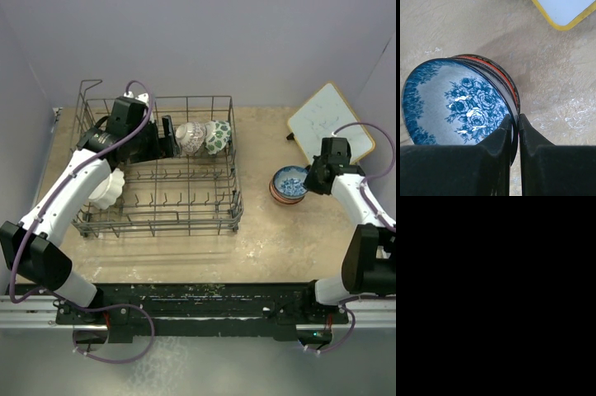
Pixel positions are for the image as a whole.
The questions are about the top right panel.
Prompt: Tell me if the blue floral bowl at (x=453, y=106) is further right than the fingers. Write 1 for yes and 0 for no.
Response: 0

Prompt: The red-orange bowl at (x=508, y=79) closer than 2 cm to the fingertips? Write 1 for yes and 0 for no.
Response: 0

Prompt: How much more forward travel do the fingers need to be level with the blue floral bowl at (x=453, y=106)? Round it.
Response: 2 cm

